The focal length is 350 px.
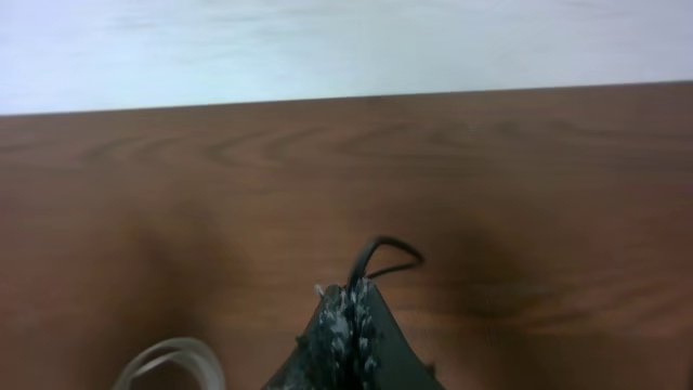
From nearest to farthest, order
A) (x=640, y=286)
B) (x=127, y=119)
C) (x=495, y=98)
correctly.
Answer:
(x=640, y=286) → (x=495, y=98) → (x=127, y=119)

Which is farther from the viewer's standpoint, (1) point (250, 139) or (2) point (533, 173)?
(1) point (250, 139)

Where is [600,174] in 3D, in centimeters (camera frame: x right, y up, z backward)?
(31.3, 2.3, -42.4)

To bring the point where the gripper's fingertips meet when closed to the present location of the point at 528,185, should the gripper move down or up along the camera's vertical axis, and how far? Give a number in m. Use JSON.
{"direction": "up", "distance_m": 0.044}

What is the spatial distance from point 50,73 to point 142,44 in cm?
17.9

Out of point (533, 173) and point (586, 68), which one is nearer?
point (533, 173)

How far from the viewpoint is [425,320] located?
35.5cm

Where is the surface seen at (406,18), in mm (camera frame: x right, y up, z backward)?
(81, 223, -447)

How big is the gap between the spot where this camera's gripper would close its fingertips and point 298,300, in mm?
300

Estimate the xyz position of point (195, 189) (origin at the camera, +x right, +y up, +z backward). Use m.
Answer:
(-0.203, 0.006, -0.481)

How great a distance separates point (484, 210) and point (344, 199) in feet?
0.552

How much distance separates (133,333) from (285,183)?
24.1cm

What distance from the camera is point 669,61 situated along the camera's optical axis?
0.473 m

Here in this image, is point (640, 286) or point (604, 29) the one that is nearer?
point (640, 286)

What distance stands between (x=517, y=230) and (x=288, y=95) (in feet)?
1.241

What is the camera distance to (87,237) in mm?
456

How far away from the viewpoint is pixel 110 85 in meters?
0.552

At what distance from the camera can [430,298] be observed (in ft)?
1.201

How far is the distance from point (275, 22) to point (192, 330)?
15.30 inches

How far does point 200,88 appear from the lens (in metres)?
0.549

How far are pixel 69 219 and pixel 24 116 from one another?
0.290 metres

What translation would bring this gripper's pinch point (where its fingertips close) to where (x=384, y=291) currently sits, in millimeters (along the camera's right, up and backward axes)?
(45, -70, -280)

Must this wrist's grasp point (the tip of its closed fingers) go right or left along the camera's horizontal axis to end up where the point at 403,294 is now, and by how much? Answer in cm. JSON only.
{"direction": "right", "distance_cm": 6.4}

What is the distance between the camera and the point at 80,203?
1.610 feet

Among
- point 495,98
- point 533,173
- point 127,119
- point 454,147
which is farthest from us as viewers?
point 127,119

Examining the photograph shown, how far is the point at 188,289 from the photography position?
1.316 feet

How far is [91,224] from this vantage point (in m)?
0.467
